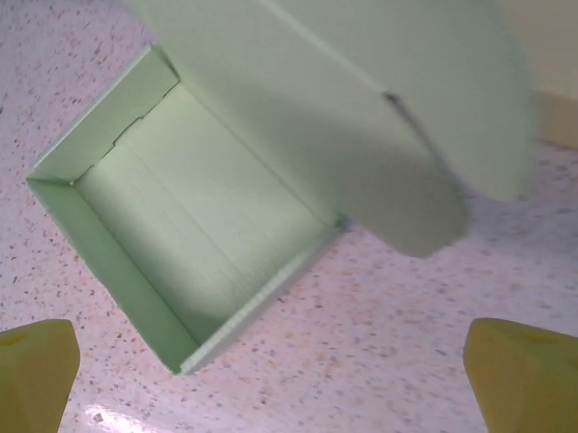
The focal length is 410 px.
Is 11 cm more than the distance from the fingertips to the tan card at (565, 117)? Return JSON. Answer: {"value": false}
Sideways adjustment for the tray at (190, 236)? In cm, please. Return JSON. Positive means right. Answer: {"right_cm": -4.6}
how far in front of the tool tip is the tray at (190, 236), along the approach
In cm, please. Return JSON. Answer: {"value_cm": 13.9}
